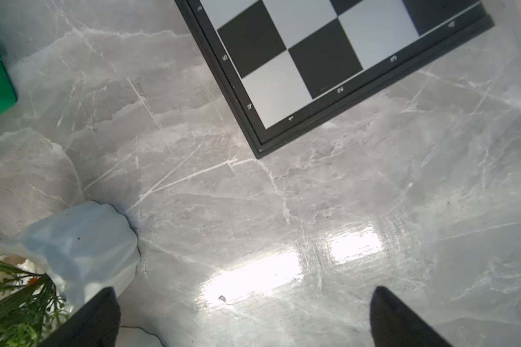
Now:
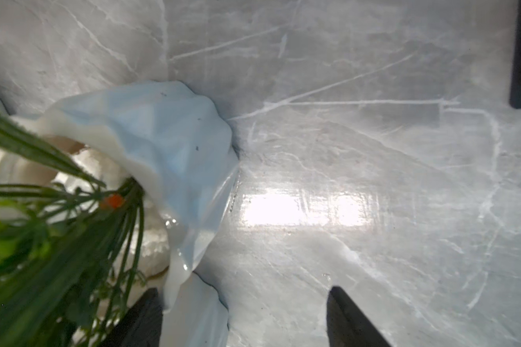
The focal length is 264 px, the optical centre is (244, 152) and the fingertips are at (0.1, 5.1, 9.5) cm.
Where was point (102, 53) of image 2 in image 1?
[48, 198]
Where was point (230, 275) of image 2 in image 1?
[163, 321]
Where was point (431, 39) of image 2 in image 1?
[206, 132]
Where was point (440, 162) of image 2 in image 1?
[246, 195]
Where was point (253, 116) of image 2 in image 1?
[136, 206]
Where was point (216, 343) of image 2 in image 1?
out of view
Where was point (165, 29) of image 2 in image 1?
[76, 174]
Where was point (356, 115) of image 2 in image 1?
[189, 185]
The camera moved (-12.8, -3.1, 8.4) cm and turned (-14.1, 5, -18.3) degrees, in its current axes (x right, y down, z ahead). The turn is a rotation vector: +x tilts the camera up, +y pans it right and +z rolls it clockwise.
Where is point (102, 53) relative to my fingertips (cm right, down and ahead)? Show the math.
Same point in image 1: (48, 198)
Lens distortion: small
With the camera's turn undone = (48, 198) rotated by (14.1, -5, 18.3) degrees = (12, 61)
Disparity in x = 12 - 102 = -90 px
Pixels from centre = 12 - 244 = -232 px
Depth = (focal length · move right - pixels from centre · move ahead) / disparity = (264 · (-12.8) - (-232) · 8.4) / (-90) = (-3379.2 - (-1948.8)) / (-90) = -1430.4 / (-90) = 15.9 cm
Right of the camera ≈ -8.6 cm
Down from the camera ≈ -5.6 cm
From the fingertips = (right, down, depth) - fingertips = (-8.6, -5.6, 15.9) - (0.1, 5.1, 9.5) = (-8.7, -10.7, 6.4) cm
Would closing now pinch that exact spot? no
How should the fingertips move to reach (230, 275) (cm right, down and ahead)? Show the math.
Same point in image 1: (163, 321)
Lens distortion: small
With the camera's turn undone = (163, 321) rotated by (14.1, -5, 18.3) degrees = (111, 212)
Disparity in x = 111 - 230 = -119 px
Pixels from centre = 111 - 244 = -133 px
Depth = (focal length · move right - pixels from centre · move ahead) / disparity = (264 · (-12.8) - (-133) · 8.4) / (-119) = (-3379.2 - (-1117.2)) / (-119) = -2262 / (-119) = 19.0 cm
Right of the camera ≈ -1.0 cm
Down from the camera ≈ 8.3 cm
From the fingertips = (right, down, depth) - fingertips = (-1.0, 8.3, 19.0) - (0.1, 5.1, 9.5) = (-1.1, 3.2, 9.5) cm
Would closing now pinch that exact spot? no
